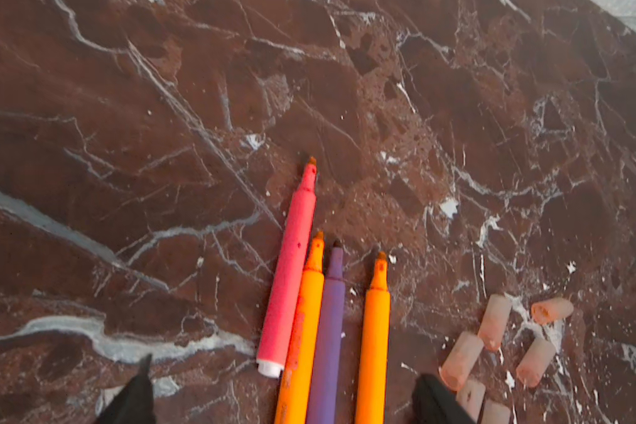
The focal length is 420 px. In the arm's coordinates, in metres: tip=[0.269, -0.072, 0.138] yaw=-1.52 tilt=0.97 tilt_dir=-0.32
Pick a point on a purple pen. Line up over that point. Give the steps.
Purple pen: at (321, 406)
Spot straight below the gripper: (147, 378)
Offset right in the picture: about 0.088 m
Offset up in the picture: about -0.015 m
Picture right, in the arm's axes = (cos(yaw), sin(yaw)) = (cos(-1.52), sin(-1.52)) = (0.051, -0.999)
Picture up, in the arm's axes = (-sin(yaw), cos(yaw)) = (0.999, 0.051)
Move = offset right * picture right + offset up * picture up = 0.088 * (0.051, -0.999) + (-0.015) * (0.999, 0.051) = (-0.010, -0.089) m
Target = tip + move = (0.269, -0.072) + (-0.010, -0.089) = (0.259, -0.161) m
Length of the move = sqrt((-0.010)^2 + (-0.089)^2) = 0.090 m
Already lined up (within 0.02 m)? 0.090 >= 0.02, so no
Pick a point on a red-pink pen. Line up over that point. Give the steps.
Red-pink pen: at (283, 296)
Spot straight below the gripper: (147, 378)
Offset right in the picture: about 0.068 m
Offset up in the picture: about 0.037 m
Picture right, in the arm's axes = (cos(yaw), sin(yaw)) = (cos(-1.52), sin(-1.52)) = (0.051, -0.999)
Picture up, in the arm's axes = (-sin(yaw), cos(yaw)) = (0.999, 0.051)
Move = offset right * picture right + offset up * picture up = 0.068 * (0.051, -0.999) + 0.037 * (0.999, 0.051) = (0.040, -0.066) m
Target = tip + move = (0.269, -0.072) + (0.040, -0.066) = (0.309, -0.138) m
Length of the move = sqrt(0.040^2 + (-0.066)^2) = 0.077 m
Already lined up (within 0.02 m)? 0.077 >= 0.02, so no
